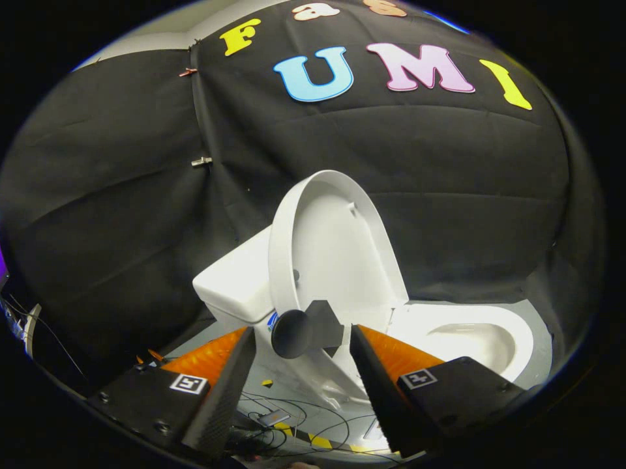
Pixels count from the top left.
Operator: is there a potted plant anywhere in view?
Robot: No, there's no potted plant in view.
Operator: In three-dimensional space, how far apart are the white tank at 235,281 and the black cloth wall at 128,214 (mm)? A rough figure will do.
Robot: 885
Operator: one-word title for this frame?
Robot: Toilet
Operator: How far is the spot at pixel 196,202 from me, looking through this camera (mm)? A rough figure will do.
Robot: 952
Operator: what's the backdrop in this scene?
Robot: Black fabric is hung up behind everything, with colorful cutout letters along the top.
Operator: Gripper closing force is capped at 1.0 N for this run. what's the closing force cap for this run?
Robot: 1.0 N
